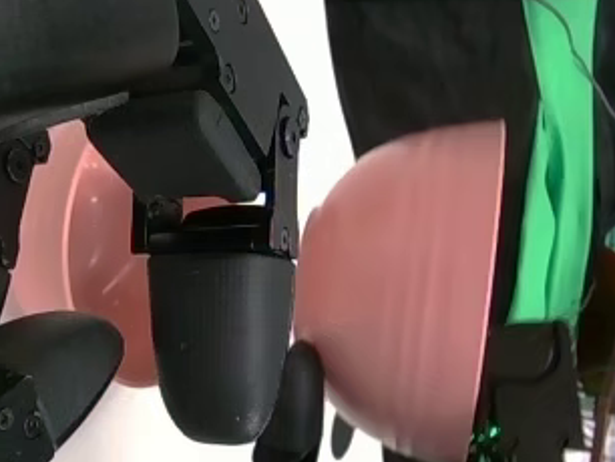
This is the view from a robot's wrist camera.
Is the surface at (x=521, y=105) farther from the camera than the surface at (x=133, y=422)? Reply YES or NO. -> YES
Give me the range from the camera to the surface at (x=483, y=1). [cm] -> The surface at (x=483, y=1) lies at roughly 86.8 cm from the camera.
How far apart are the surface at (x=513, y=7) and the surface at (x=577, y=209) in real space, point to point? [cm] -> The straight-line distance between the surface at (x=513, y=7) and the surface at (x=577, y=209) is 25.6 cm.
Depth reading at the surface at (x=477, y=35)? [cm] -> The surface at (x=477, y=35) lies at roughly 88.2 cm from the camera.
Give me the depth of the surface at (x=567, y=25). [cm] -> From where the picture was taken, the surface at (x=567, y=25) is about 88.0 cm away.
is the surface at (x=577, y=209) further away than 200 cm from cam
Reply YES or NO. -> NO
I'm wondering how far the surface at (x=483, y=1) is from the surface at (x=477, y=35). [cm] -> The estimated distance from the surface at (x=483, y=1) to the surface at (x=477, y=35) is 3.5 cm.
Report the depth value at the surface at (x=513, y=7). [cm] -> The scene depth at the surface at (x=513, y=7) is 85.8 cm.
